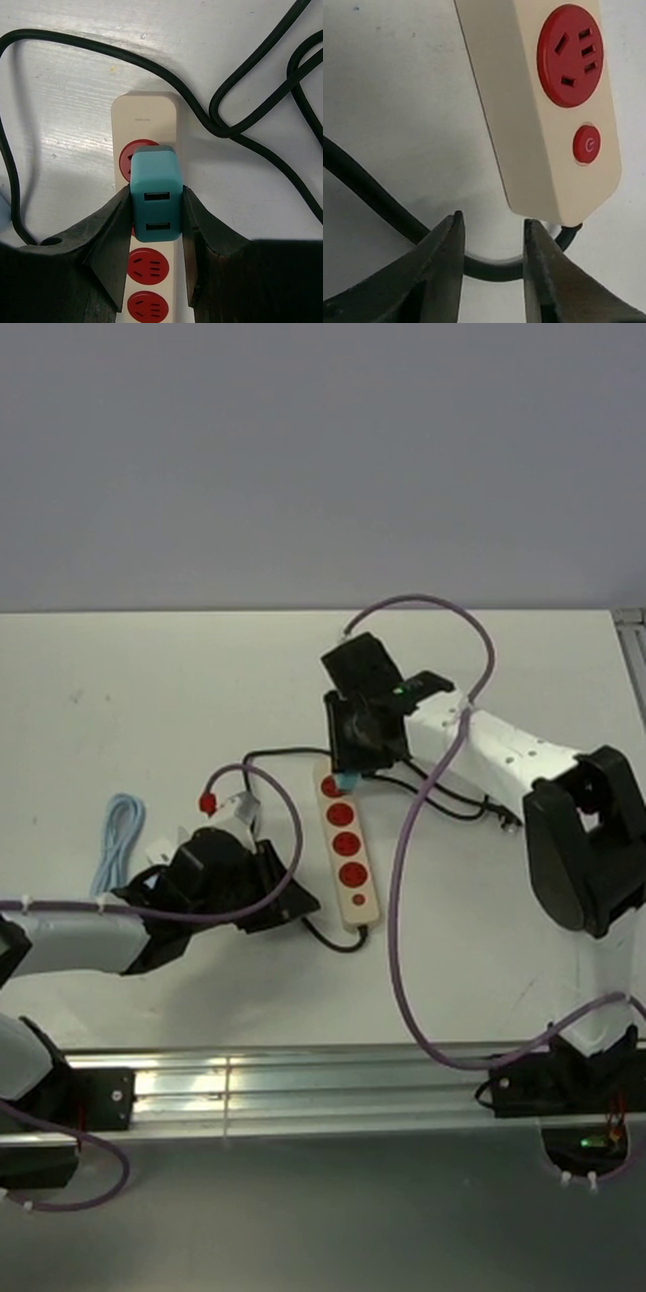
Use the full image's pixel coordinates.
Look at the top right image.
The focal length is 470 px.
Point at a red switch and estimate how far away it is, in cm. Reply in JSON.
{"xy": [586, 144], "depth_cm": 18.2}
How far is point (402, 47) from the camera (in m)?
0.156
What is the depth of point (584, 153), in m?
0.182
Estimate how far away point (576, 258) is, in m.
0.247
